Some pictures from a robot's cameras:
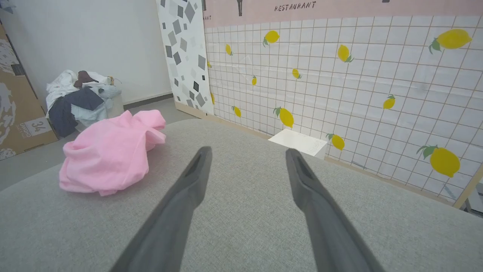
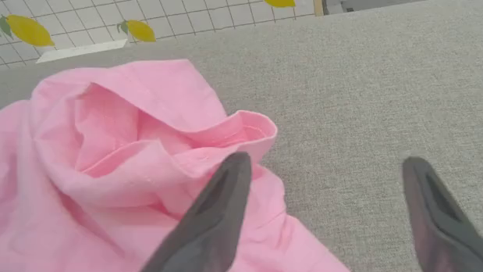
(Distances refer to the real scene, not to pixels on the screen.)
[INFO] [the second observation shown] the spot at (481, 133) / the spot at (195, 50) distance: 27 cm
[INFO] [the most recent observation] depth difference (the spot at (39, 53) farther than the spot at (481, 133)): 83 cm
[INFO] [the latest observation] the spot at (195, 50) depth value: 40 cm
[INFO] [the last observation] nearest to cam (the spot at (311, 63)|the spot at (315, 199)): The spot at (315, 199)
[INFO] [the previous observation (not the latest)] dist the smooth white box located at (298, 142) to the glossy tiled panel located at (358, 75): 35 cm
